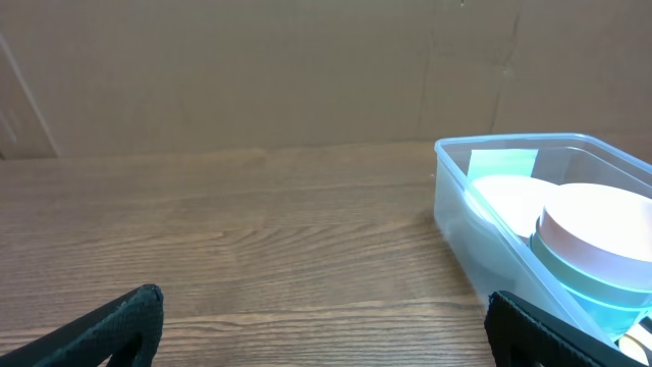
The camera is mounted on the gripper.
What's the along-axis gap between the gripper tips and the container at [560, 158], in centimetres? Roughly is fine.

29 cm.

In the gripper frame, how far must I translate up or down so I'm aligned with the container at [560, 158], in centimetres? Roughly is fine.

Down 7 cm.

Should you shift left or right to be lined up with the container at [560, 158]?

Right.

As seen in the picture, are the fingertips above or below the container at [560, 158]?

Below.

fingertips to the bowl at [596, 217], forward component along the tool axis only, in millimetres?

100 mm.

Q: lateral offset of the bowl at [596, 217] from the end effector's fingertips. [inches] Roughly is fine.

Right 6 in.

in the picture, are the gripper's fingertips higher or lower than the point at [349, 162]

Lower.

